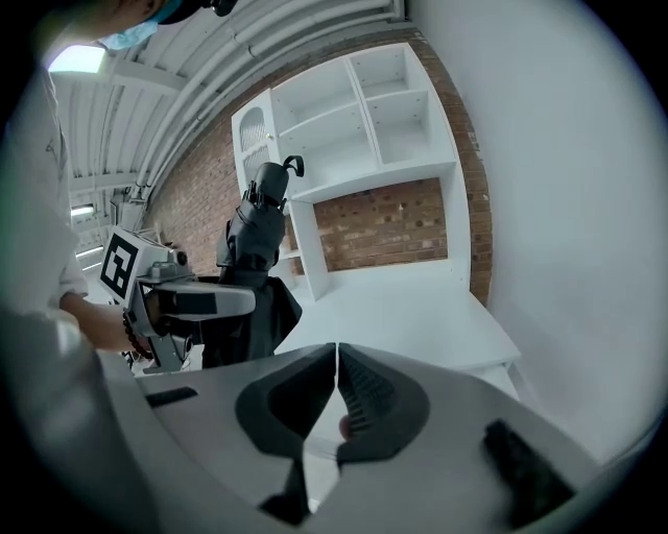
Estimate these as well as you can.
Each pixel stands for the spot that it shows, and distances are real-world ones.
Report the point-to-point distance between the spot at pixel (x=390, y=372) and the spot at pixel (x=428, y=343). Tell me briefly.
Approximately 41.5 centimeters.
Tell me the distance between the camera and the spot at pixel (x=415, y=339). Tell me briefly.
I'd say 40.0 centimeters.
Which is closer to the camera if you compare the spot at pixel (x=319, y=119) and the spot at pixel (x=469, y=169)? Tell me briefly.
I'd say the spot at pixel (x=319, y=119).
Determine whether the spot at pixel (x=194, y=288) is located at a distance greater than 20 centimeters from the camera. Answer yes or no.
No
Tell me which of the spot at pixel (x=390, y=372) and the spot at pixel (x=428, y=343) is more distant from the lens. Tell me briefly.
It's the spot at pixel (x=428, y=343).
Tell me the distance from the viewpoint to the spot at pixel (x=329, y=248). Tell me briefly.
104.5 centimeters from the camera.
